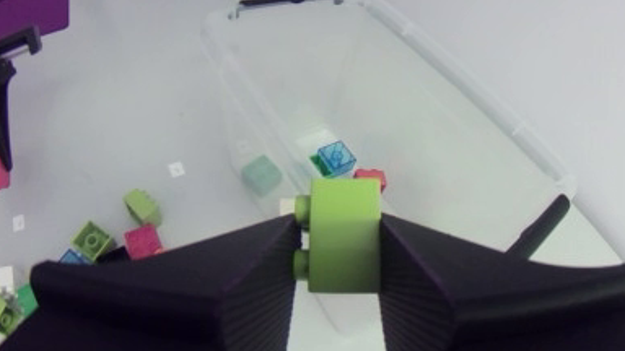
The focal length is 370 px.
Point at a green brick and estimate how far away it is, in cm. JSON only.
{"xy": [342, 238], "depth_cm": 9.3}
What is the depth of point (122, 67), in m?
0.463
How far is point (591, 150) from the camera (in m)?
0.457
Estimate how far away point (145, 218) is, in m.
0.296
